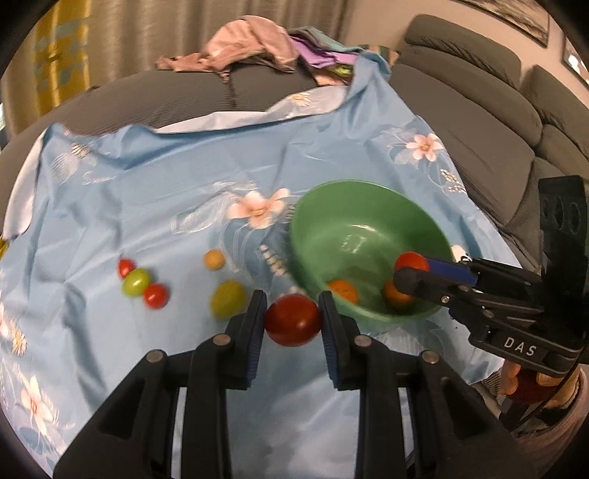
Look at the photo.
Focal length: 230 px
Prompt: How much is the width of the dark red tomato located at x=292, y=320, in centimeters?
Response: 2.8 centimeters.

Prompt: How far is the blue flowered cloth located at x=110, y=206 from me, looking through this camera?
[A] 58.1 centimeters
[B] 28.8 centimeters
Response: [B]

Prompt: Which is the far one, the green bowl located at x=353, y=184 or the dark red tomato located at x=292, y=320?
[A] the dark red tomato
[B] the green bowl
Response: [B]

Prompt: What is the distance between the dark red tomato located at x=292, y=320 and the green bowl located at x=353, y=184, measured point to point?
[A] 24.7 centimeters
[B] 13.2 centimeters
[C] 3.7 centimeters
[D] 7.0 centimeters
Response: [A]

